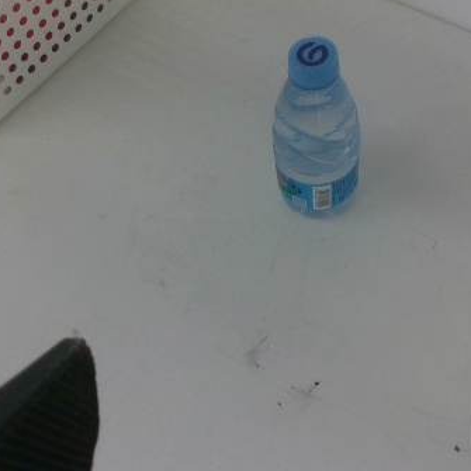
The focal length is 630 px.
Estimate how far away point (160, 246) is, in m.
0.531
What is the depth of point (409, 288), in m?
0.493
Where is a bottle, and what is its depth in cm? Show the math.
Pixel: (315, 121)
Edges: (273, 126), (359, 126)
Size in the image = 359 - 273 = 86 px
True size ~ 6.1 cm
Distance = focal length * true size / size in the image = 630 * 6.1 / 86 = 44.7 cm
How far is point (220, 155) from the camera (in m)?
0.574
